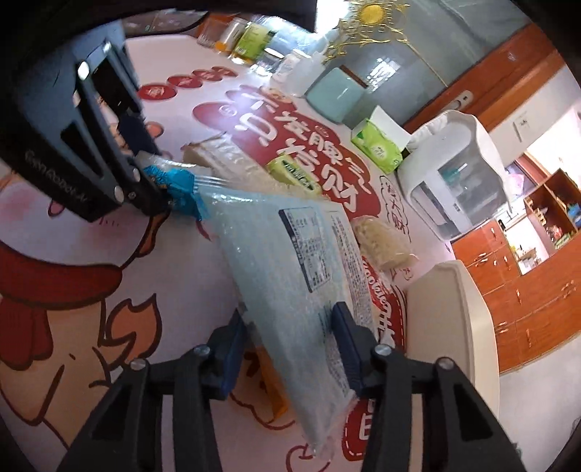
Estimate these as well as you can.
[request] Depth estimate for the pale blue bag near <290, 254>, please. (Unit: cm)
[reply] 10.3 centimeters
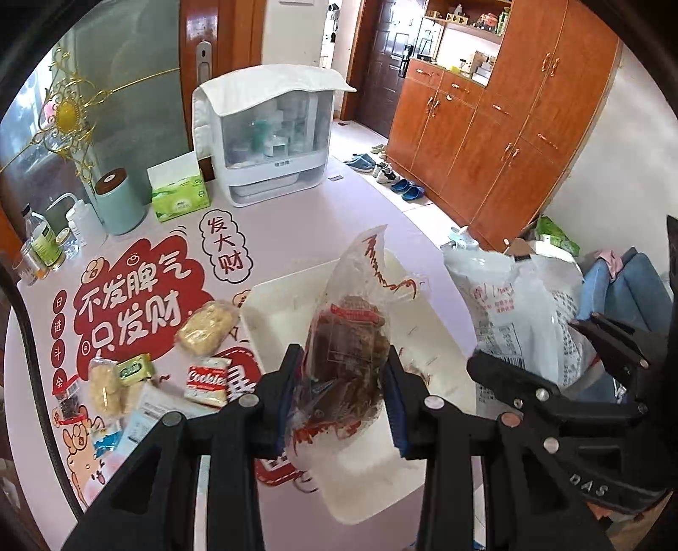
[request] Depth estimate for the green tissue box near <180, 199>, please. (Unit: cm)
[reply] 47.2 centimeters
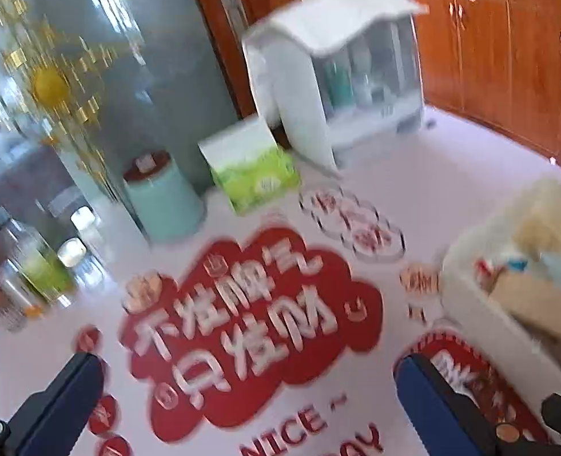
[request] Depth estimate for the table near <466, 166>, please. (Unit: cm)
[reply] 56.3 centimeters
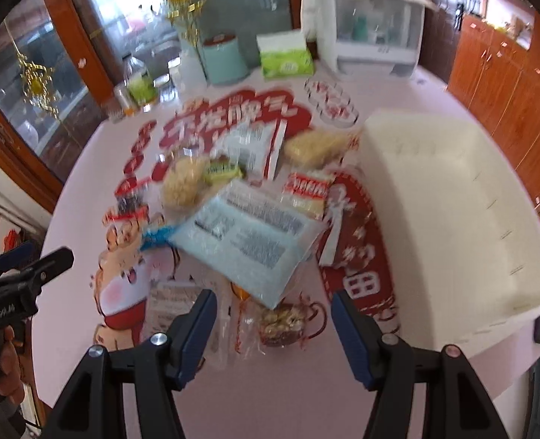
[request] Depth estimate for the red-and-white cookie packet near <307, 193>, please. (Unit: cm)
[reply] 30.0 centimeters
